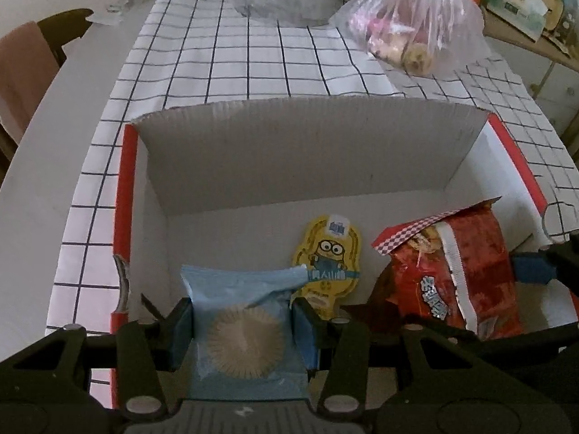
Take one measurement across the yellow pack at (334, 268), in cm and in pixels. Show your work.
Real span ~ 5.2 cm
Endpoints: (296, 250), (357, 279)
Apparent span = sqrt((357 - 296)**2 + (279 - 250)**2) = 68 px
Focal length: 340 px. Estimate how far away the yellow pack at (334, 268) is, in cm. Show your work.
Distance = focal length * real span / apparent span = 340 * 5.2 / 68 = 26.0 cm
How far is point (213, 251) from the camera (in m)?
0.27
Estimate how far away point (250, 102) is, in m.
0.20
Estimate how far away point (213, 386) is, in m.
0.12
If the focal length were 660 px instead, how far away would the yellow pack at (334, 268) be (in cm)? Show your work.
Distance = focal length * real span / apparent span = 660 * 5.2 / 68 = 50.5 cm
